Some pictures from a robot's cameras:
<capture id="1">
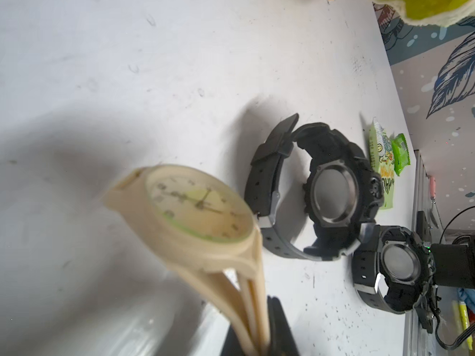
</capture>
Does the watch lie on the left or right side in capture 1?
right
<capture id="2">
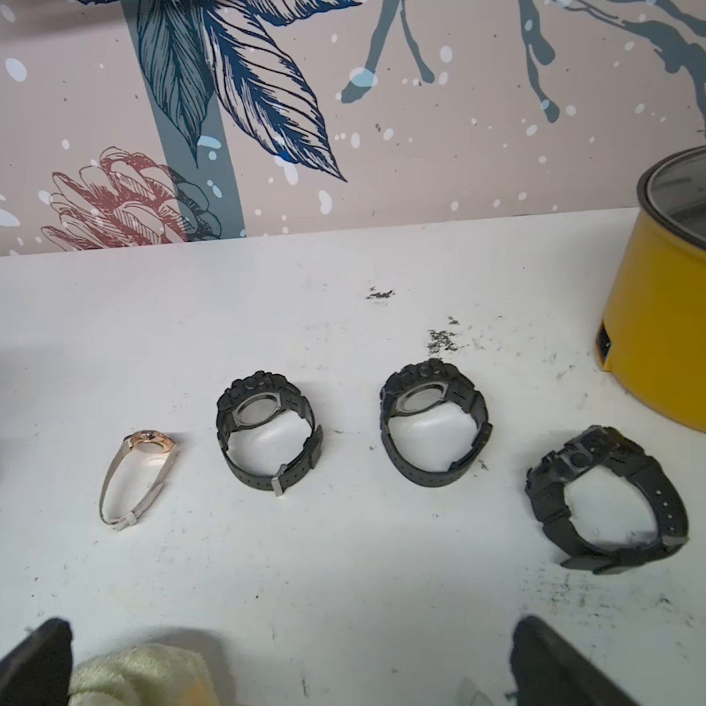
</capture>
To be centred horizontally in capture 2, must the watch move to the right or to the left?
left
